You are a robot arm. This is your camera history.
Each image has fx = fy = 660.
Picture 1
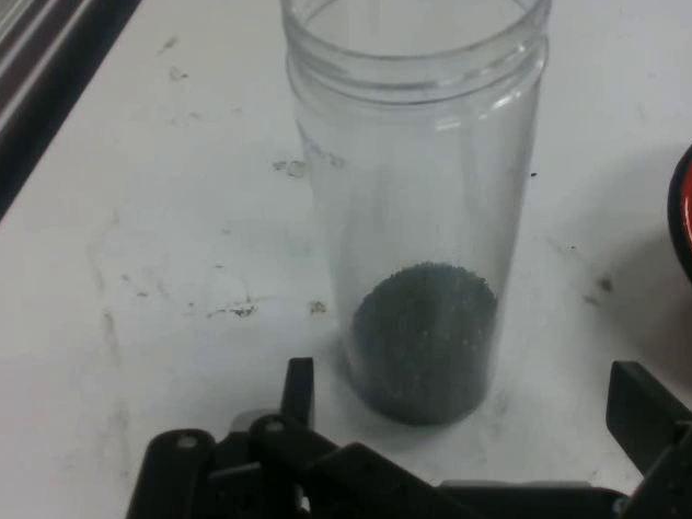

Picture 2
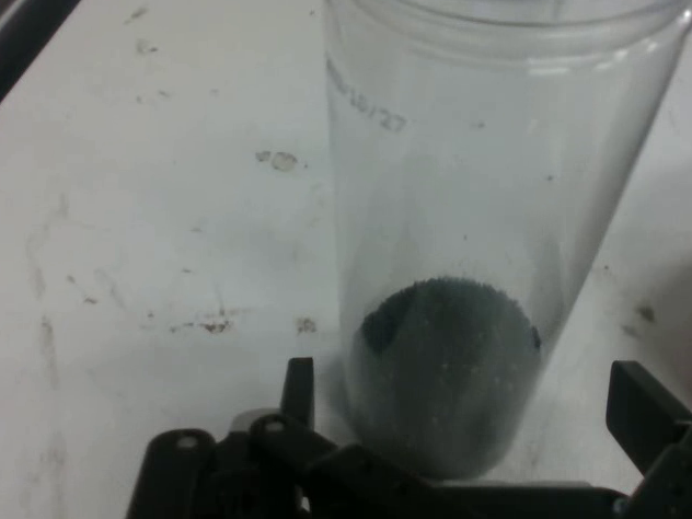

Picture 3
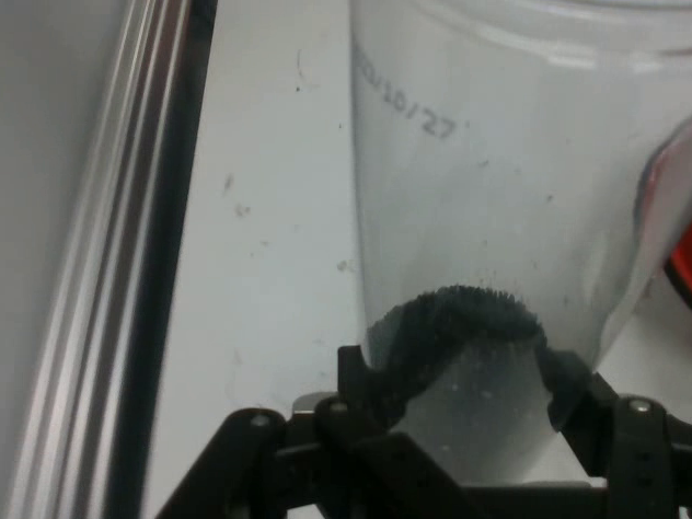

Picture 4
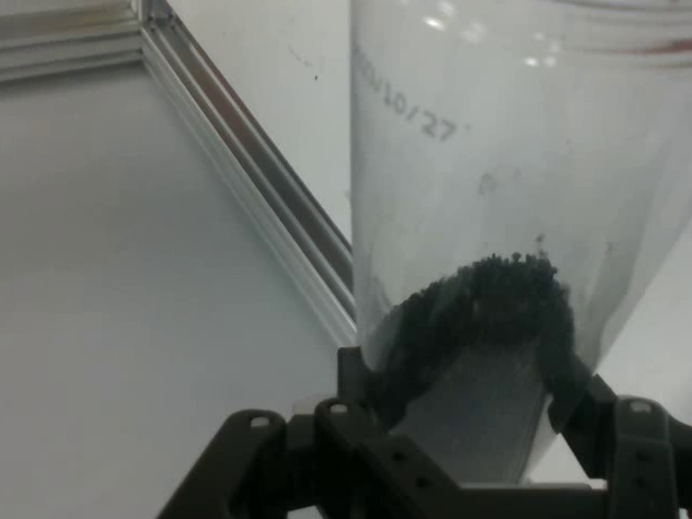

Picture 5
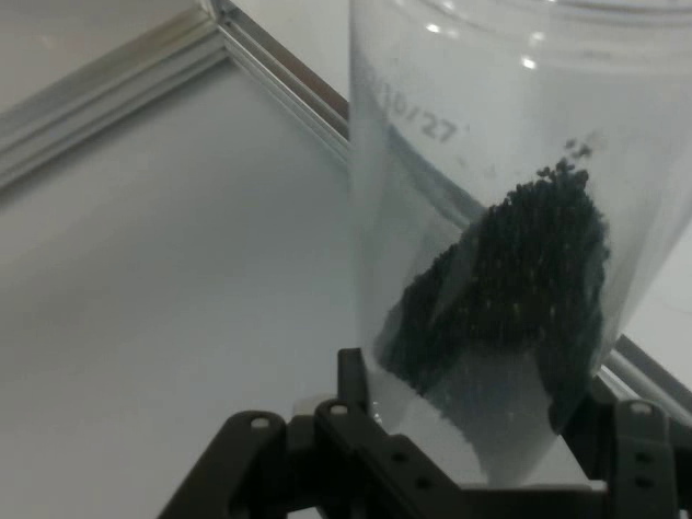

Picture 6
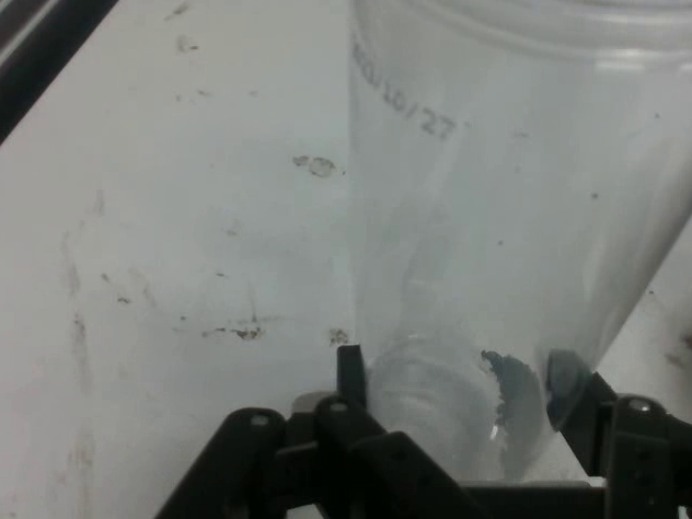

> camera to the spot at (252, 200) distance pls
30.7 cm
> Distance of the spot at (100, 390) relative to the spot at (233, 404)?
5.1 cm
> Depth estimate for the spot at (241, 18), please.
40.0 cm
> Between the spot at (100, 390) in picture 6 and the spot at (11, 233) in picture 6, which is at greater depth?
the spot at (11, 233) in picture 6
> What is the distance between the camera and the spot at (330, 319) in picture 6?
26.6 cm
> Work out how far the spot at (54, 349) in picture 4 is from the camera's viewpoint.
64.2 cm
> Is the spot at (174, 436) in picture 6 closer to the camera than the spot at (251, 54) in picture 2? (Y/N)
Y
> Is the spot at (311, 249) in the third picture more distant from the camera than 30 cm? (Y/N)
Y
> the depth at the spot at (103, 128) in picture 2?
34.2 cm
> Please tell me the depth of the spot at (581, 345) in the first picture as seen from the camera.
29.3 cm
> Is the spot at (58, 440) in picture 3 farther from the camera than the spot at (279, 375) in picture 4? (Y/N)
N
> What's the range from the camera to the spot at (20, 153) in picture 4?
80.0 cm
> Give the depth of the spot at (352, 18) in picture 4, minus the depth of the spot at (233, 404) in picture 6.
20.0 cm
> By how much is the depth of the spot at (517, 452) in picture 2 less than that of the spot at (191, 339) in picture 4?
45.2 cm
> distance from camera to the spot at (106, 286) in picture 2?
27.9 cm
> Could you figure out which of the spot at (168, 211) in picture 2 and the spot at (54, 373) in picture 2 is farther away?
the spot at (168, 211) in picture 2
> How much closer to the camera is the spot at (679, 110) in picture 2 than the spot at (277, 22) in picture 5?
31.2 cm
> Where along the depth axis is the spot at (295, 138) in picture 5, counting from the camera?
86.3 cm
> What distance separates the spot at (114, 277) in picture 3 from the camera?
61.2 cm
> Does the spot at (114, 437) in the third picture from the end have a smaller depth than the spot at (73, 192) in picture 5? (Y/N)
Y
